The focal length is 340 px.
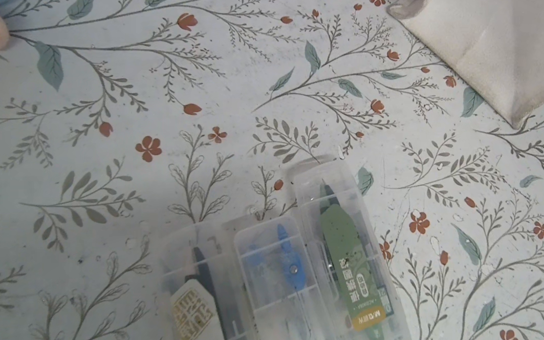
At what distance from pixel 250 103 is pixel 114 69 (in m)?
0.096

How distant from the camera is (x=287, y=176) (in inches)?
9.65

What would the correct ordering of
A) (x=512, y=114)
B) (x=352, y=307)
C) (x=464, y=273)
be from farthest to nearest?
1. (x=512, y=114)
2. (x=464, y=273)
3. (x=352, y=307)

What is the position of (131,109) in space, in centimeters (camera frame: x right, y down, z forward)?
(-9.4, -3.9, 25.9)

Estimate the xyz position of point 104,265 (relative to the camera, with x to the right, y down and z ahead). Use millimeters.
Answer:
(-96, 53, 224)

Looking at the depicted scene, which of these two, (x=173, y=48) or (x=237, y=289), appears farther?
(x=173, y=48)

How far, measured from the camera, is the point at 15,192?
0.238 m

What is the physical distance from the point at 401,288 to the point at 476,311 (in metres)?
0.055

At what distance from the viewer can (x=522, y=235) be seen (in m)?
0.232

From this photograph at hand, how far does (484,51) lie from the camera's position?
0.250m

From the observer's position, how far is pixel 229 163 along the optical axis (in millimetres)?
247

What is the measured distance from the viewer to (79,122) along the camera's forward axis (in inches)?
10.02

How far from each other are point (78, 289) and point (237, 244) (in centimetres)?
9.1

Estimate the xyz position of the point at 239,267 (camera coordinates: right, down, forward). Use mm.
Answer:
(-18, 55, 214)

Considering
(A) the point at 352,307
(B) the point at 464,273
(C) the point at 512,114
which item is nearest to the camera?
(A) the point at 352,307

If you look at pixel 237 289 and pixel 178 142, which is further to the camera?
pixel 178 142

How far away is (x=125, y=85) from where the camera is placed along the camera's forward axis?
26.5 centimetres

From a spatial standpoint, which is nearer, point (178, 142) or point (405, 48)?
point (178, 142)

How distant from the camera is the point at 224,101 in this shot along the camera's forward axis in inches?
10.38

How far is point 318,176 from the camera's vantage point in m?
0.239

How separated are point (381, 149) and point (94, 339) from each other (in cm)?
21.1

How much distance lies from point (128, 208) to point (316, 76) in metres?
0.159

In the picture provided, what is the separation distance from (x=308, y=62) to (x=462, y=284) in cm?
19.6
